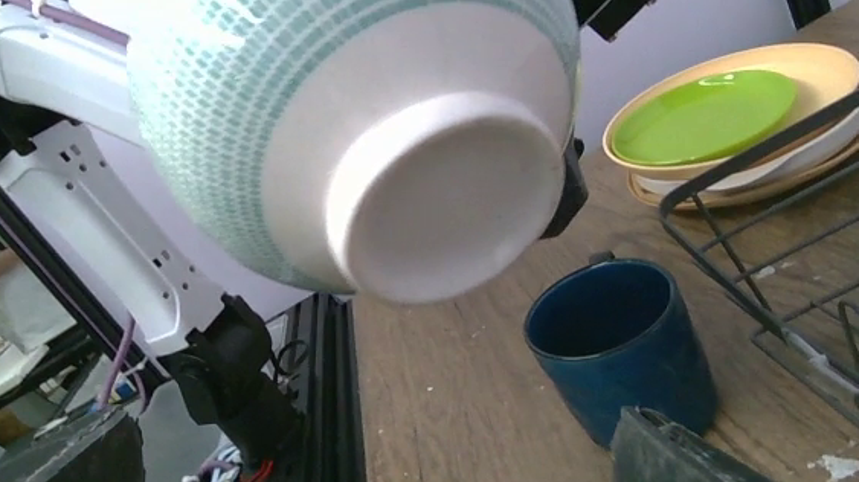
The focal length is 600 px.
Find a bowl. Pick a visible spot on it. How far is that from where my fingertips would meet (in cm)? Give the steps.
Where the fingertips would meet: pixel (377, 443), depth ≈ 9.5 cm
Bowl: pixel (351, 60), depth ≈ 10.6 cm
Forward = object depth − fingertip depth = 10.6 − 9.5 = 1.1 cm
Right of the fingertips ≈ -0.4 cm
Down from the fingertips ≈ -6.4 cm
Straight-line distance = √(forward² + right² + down²) = √(1.1² + (-0.4)² + (-6.4)²) = 6.5 cm
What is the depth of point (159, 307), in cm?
48.1
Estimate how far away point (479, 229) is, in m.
0.12
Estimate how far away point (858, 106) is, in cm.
32.0
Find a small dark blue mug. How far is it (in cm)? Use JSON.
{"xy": [609, 331], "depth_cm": 38.7}
